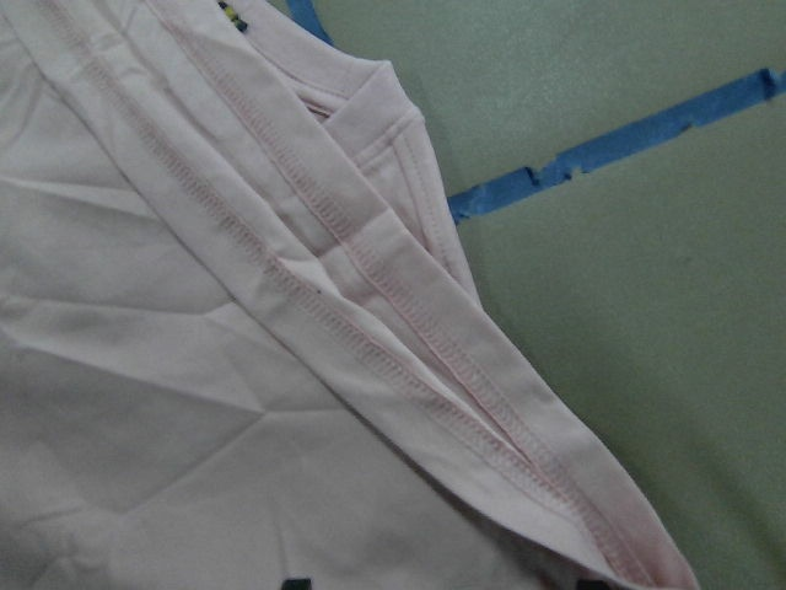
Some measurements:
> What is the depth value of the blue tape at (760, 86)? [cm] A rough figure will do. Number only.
18
